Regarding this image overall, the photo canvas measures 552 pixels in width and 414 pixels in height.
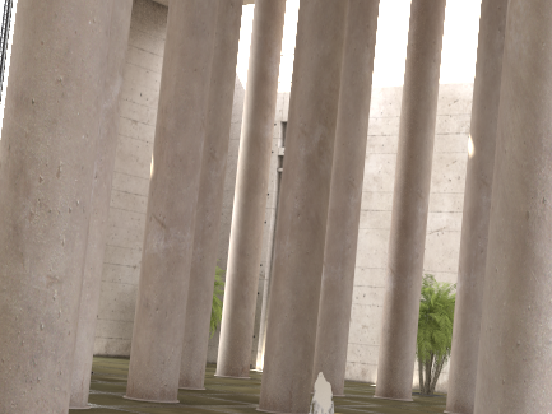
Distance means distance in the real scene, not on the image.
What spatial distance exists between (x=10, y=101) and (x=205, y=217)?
40.8ft

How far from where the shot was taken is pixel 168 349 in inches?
699

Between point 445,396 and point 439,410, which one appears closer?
point 439,410

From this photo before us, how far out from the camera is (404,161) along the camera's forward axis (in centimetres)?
2472

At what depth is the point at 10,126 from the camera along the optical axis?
30.5ft

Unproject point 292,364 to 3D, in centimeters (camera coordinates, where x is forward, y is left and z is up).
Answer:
(1759, -26, -247)

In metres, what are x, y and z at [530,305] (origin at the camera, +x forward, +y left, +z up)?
(9.08, -2.07, -0.80)

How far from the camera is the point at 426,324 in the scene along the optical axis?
88.7 ft

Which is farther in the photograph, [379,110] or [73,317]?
[379,110]

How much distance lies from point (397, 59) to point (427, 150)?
24.0 feet

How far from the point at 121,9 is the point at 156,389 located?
5.86 meters

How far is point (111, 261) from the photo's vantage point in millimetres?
32564

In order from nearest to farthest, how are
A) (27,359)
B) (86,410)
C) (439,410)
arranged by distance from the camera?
1. (27,359)
2. (86,410)
3. (439,410)

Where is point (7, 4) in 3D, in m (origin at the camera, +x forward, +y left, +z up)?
(29.86, 6.97, 5.26)

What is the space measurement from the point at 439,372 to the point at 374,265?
4505 mm

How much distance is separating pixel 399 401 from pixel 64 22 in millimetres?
15879

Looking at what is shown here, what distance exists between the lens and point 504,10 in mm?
21902

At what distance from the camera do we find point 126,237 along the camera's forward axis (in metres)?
33.0

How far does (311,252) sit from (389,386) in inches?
289

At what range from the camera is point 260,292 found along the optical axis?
1309 inches

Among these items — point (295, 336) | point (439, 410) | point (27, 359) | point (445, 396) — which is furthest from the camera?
point (445, 396)

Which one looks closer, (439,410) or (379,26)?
(439,410)

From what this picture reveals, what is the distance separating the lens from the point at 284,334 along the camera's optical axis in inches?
694
